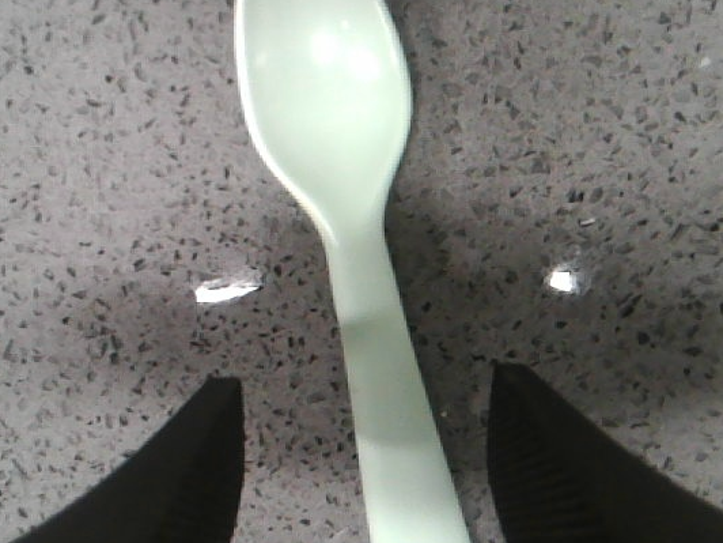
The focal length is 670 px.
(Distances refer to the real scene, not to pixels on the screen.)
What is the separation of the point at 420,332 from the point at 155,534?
53mm

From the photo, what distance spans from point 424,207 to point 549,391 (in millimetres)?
49

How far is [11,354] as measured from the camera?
14.2 cm

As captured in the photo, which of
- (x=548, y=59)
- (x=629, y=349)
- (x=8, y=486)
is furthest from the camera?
(x=8, y=486)

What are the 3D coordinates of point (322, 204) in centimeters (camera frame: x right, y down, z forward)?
(-0.7, -1.2, 11.8)

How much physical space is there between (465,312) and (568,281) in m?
0.031

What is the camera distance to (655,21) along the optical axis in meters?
0.125

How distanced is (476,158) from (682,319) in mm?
52

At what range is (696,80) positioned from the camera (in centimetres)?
12.6

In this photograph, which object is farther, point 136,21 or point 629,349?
point 136,21

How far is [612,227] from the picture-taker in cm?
13.2

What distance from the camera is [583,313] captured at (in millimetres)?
114

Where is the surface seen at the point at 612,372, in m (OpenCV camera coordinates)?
(0.037, 0.015, 0.101)

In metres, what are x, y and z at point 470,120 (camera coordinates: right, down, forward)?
(0.022, -0.030, 0.131)

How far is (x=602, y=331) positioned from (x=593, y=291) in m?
0.026

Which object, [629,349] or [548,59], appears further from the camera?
[548,59]

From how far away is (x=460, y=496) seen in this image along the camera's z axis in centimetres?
11.6

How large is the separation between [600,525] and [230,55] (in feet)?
0.348

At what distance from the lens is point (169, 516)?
7.6cm

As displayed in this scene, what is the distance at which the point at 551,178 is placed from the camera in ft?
0.431

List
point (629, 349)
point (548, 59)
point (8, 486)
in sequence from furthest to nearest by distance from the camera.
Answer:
point (8, 486) > point (548, 59) > point (629, 349)

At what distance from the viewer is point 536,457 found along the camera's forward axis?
9.6 centimetres

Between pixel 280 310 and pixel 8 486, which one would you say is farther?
pixel 8 486
